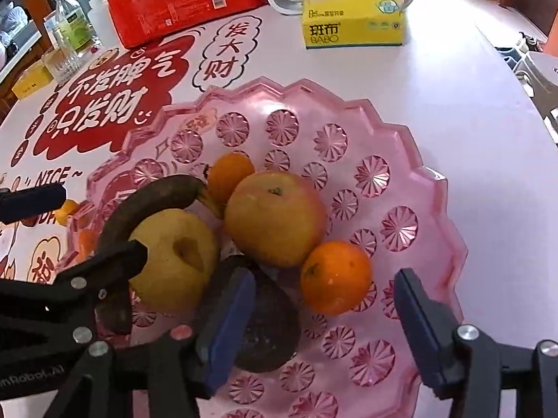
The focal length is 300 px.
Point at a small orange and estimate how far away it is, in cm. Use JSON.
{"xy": [337, 270], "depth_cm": 16.0}
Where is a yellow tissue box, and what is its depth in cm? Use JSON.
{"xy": [350, 7], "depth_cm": 32.7}
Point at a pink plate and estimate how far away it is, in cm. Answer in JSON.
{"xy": [350, 383], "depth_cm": 13.8}
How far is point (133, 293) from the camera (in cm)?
18.1
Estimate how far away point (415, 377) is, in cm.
11.8
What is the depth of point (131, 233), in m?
0.174
